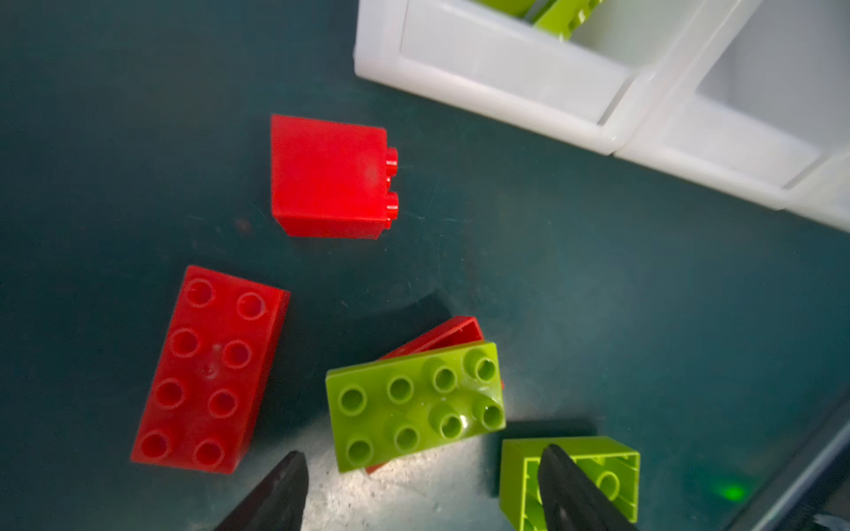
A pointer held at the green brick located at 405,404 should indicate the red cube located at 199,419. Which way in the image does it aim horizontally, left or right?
Left.

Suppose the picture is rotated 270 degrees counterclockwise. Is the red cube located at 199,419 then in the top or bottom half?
Top.

